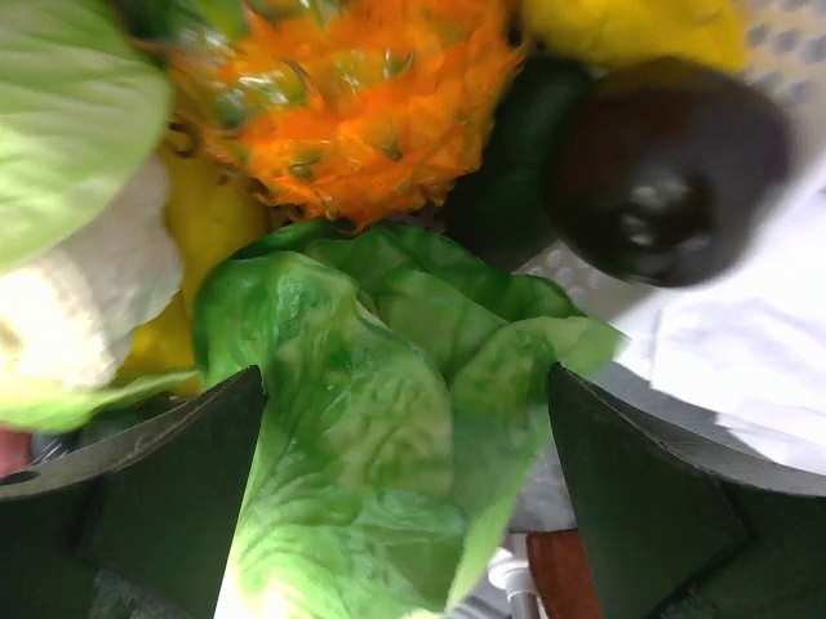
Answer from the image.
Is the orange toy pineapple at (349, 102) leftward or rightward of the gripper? left
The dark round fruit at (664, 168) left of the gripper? No
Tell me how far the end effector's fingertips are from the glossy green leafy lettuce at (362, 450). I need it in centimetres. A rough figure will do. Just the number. 3
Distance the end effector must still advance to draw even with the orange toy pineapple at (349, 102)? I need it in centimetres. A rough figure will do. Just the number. 3
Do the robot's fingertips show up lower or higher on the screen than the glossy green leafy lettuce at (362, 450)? Higher
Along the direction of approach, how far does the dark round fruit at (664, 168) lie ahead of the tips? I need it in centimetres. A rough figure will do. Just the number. 3
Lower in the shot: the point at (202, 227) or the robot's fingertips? The robot's fingertips
